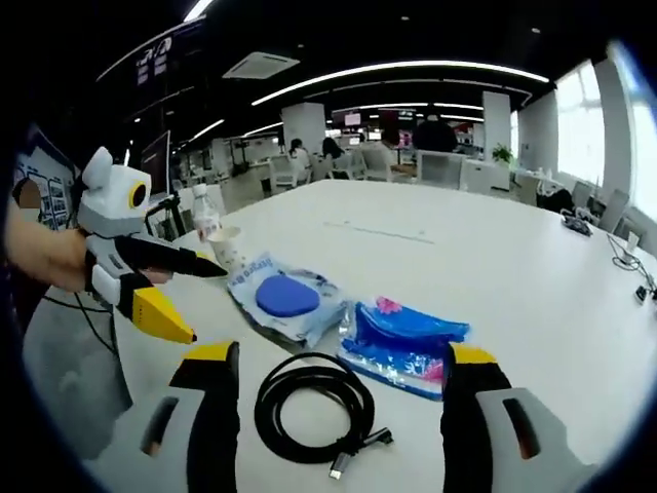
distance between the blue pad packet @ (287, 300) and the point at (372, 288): 12.7 centimeters
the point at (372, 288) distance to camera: 32.5 centimeters
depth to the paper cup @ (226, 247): 33.7 centimeters
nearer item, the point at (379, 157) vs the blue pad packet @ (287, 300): the blue pad packet @ (287, 300)
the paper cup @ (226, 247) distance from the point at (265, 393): 25.4 centimeters
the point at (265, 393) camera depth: 16.8 centimeters
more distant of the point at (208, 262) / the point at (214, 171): the point at (214, 171)
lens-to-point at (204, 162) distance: 441.6 centimeters
